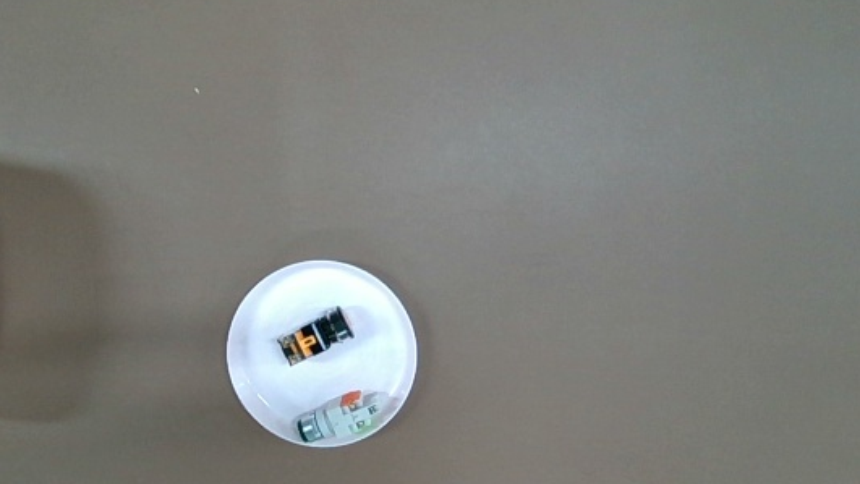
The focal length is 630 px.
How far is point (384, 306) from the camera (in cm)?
60.9
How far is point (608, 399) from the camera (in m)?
0.62
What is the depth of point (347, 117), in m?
0.60
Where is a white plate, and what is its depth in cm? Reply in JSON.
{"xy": [277, 390], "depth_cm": 62.2}
